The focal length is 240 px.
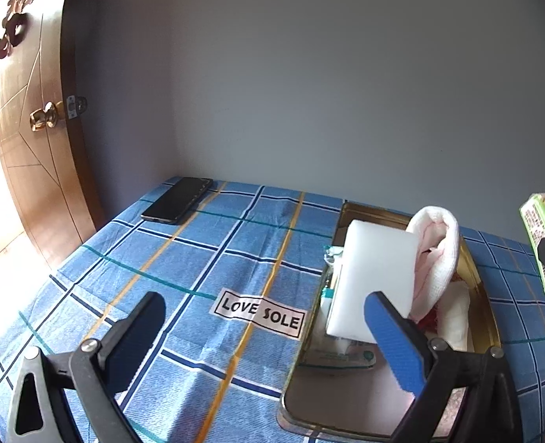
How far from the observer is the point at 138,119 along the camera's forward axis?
0.47 meters

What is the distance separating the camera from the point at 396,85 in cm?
31.6

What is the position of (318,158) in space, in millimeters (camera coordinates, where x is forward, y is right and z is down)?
(422, 84, -115)

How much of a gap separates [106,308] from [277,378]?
0.656 feet

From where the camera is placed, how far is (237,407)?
150mm

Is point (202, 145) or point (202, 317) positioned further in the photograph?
point (202, 145)

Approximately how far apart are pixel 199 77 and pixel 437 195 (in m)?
0.52

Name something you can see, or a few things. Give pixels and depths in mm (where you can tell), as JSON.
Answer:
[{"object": "sponge", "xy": [372, 275], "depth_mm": 158}, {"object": "tray", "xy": [483, 294]}, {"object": "towel", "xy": [441, 247], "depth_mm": 163}]

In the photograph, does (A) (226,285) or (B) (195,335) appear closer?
(B) (195,335)

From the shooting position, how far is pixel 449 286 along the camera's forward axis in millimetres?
181

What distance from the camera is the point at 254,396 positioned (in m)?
0.16

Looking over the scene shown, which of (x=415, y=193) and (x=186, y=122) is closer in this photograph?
(x=415, y=193)

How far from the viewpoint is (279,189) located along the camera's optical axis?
46.1cm

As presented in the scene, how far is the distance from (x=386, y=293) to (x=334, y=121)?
1.052 feet

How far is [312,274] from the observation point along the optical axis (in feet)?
0.93

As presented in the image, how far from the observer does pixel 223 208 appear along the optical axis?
1.327 ft

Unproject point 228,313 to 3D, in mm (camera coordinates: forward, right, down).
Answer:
(233, -45, 94)

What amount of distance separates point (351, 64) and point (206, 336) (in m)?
0.43
